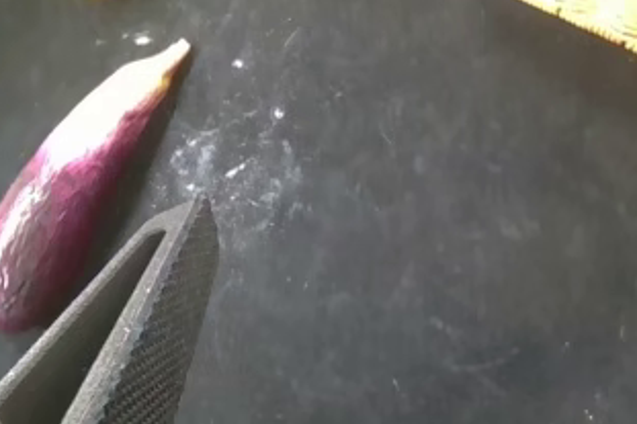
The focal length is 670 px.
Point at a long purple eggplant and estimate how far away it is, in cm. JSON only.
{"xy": [31, 248], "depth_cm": 32.3}
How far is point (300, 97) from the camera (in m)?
0.330
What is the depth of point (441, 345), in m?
0.288
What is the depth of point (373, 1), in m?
0.326
